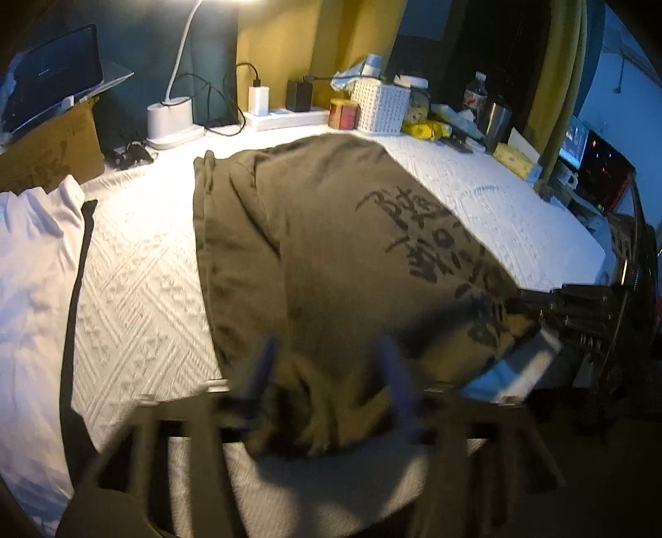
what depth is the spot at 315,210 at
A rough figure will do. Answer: 23 centimeters
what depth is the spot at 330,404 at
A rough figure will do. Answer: 12 centimeters
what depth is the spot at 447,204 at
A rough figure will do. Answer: 31 centimeters
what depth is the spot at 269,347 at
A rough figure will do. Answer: 10 centimeters
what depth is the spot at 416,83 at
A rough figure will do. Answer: 41 centimeters
